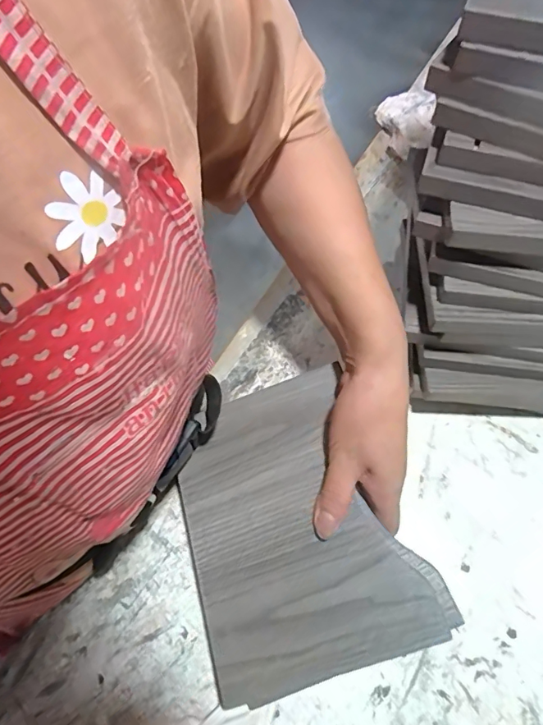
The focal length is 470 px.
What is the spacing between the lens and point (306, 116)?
301 mm

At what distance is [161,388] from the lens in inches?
9.00

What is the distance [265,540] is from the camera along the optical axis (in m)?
0.326

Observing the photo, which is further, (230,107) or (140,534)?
(140,534)

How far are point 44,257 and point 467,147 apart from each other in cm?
26.1

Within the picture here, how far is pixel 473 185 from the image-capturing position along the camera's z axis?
29.9 centimetres

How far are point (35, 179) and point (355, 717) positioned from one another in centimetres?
35.9

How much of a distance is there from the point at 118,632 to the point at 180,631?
0.144ft

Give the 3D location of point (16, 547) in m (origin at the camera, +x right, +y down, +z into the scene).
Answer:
(-0.117, 0.085, 0.215)

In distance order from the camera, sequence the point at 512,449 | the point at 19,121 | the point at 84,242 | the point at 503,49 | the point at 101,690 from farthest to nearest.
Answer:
1. the point at 512,449
2. the point at 101,690
3. the point at 503,49
4. the point at 84,242
5. the point at 19,121

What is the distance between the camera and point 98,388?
190 mm

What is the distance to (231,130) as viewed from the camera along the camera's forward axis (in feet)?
0.904

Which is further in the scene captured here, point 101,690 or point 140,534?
point 140,534

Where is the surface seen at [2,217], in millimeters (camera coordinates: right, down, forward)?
(-90, -48, 156)

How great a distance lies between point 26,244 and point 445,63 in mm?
261

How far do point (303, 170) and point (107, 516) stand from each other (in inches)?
9.60

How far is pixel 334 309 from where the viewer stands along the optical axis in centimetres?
32.7

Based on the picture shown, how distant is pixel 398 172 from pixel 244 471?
0.429m

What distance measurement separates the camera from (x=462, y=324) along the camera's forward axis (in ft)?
1.126

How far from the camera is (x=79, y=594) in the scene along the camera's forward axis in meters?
0.344

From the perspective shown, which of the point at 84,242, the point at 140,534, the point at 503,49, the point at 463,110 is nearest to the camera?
the point at 84,242

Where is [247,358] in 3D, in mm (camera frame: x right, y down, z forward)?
(-23, -4, 445)

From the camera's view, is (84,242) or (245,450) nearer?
(84,242)
